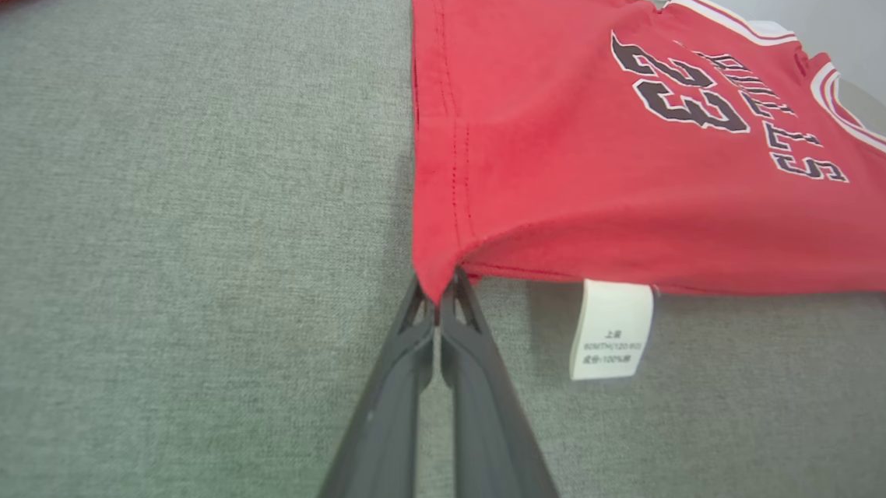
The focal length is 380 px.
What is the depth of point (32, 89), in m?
0.139
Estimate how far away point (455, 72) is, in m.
0.194
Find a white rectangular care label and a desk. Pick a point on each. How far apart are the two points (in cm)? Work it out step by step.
White rectangular care label: pixel (609, 328), depth ≈ 11.8 cm
Desk: pixel (128, 243), depth ≈ 12.0 cm
Difference in the image plane ≈ 15.7 cm
Depth difference = 12.0 − 11.8 = 0.2 cm
Total distance = √(difference in the image plane² + depth difference²) = √(15.7² + 0.2²) = 15.7 cm
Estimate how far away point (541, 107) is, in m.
0.182
